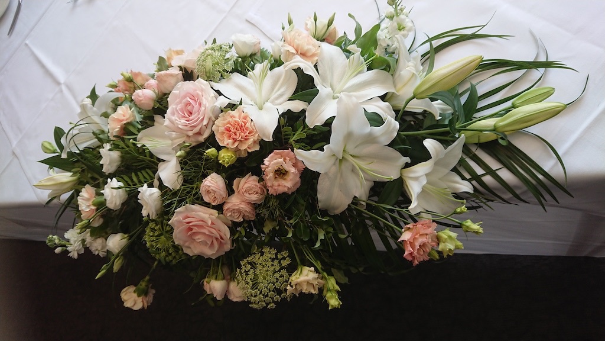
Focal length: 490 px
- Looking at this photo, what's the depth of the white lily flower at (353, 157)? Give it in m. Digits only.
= 0.637
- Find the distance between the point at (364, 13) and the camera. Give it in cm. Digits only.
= 92.6
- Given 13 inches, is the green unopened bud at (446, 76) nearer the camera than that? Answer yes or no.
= No.
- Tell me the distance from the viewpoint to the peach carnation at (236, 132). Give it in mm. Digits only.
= 630
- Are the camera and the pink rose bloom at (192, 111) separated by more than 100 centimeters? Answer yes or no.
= No.
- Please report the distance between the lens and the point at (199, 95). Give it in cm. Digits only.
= 65.3
